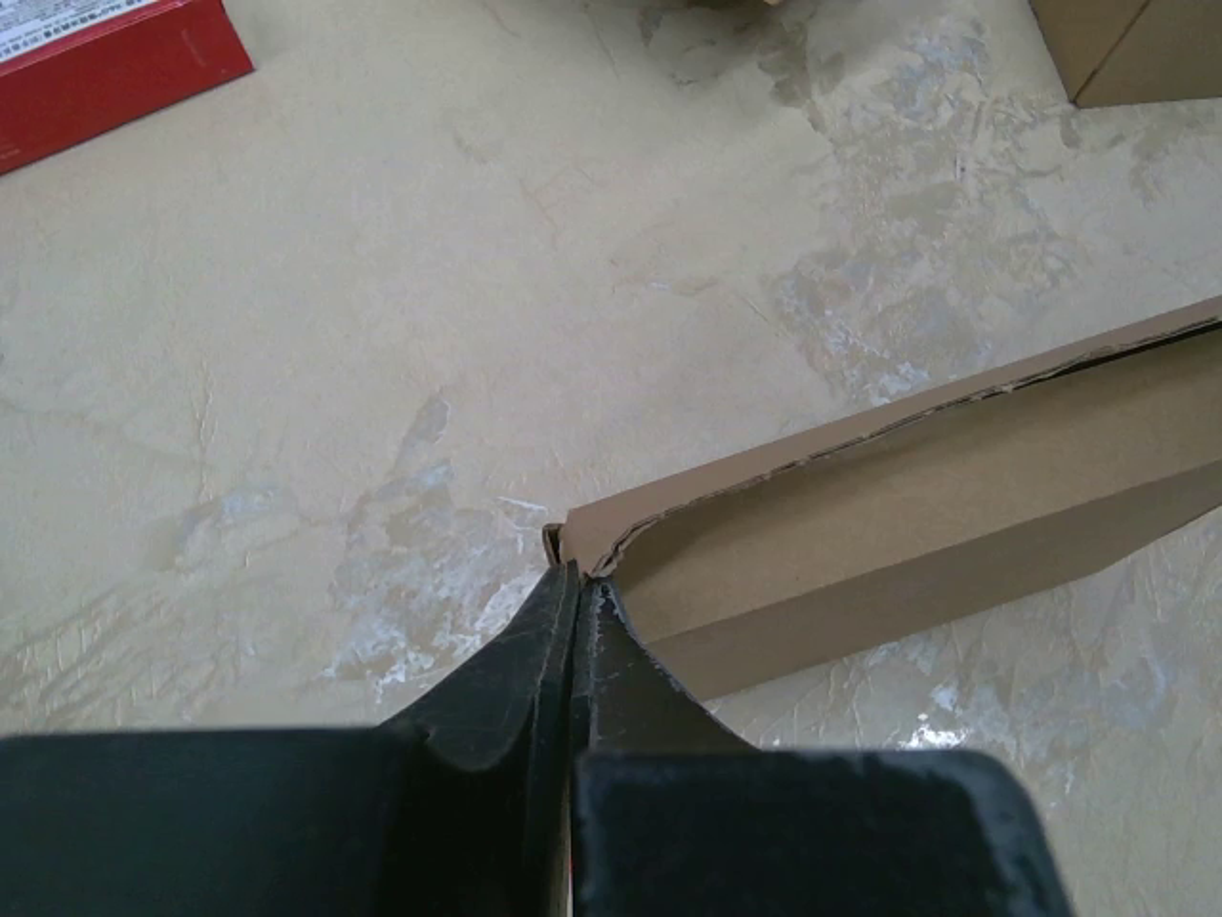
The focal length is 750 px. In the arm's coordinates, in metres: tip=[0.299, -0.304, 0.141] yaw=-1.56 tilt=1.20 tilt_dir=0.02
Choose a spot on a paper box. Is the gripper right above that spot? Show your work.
Paper box: at (1121, 52)
Spot straight below the gripper: (602, 657)
Error right in the picture ≈ 0.234 m
Error up in the picture ≈ 0.264 m
Picture right, in the arm's axes = (cos(yaw), sin(yaw)) = (cos(-1.56), sin(-1.56)) = (0.011, -1.000)
Picture up, in the arm's axes = (-sin(yaw), cos(yaw)) = (1.000, 0.011)
Move = error right × picture right + error up × picture up = 0.234 × (0.011, -1.000) + 0.264 × (1.000, 0.011) = (0.267, -0.231) m
Target = tip + move = (0.299, -0.304) + (0.267, -0.231) = (0.566, -0.535) m
Length of the move = √(0.267² + (-0.231)²) = 0.353 m
Lined up (within 0.02 m)? 0.353 ≥ 0.02, so no
